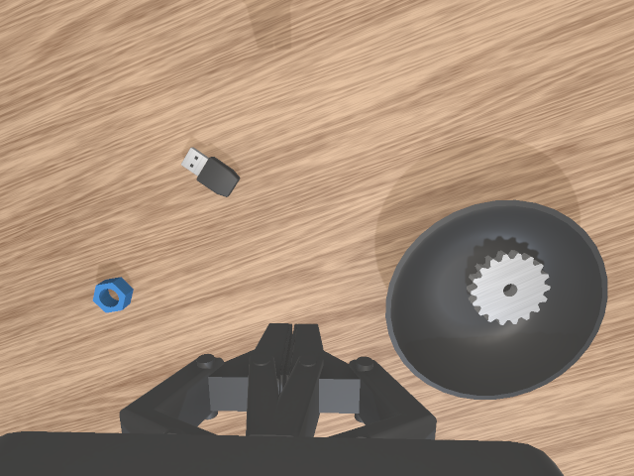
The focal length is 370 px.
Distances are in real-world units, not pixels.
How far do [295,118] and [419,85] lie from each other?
0.071 m

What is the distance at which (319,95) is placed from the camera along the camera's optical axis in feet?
0.677

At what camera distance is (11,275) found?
0.242 metres

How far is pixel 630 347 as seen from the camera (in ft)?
0.785

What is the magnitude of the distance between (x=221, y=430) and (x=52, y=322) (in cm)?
13.9

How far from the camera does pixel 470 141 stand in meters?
0.210

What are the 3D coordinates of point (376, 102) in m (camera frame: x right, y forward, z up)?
(0.034, 0.206, 0.076)

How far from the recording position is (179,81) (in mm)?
207

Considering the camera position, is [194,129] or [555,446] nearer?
[194,129]

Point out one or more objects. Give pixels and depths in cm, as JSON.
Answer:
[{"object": "plug", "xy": [211, 173], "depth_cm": 21.2}, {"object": "gear", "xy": [519, 292], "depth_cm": 21.7}, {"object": "bowl", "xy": [467, 338], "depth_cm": 23.6}, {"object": "nut", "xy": [108, 299], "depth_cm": 24.0}]

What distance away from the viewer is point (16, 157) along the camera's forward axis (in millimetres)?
222

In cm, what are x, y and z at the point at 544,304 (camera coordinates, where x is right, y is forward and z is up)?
(13.9, 22.5, -4.1)

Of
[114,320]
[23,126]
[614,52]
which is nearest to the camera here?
[614,52]

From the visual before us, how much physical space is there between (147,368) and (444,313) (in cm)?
20.5

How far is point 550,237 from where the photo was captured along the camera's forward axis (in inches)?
8.13

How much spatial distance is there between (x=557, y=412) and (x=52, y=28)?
0.393 meters

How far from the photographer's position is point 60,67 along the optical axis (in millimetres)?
208
